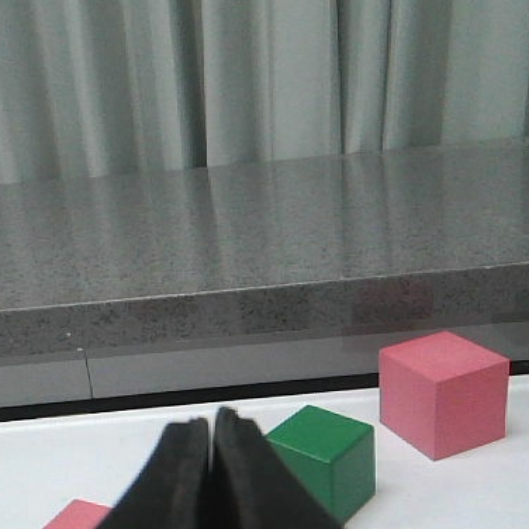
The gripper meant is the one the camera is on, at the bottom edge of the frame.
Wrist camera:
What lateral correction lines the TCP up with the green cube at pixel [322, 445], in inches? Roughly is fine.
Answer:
Right by 3 in.
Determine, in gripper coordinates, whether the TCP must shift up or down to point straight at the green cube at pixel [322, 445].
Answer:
Down.
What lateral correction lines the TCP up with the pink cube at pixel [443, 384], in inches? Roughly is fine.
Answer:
Right by 6 in.
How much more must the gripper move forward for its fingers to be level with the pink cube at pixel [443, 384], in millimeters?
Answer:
298 mm.
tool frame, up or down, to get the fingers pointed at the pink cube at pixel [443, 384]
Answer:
Down.
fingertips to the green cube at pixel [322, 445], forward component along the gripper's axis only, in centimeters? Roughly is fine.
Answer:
25 cm.
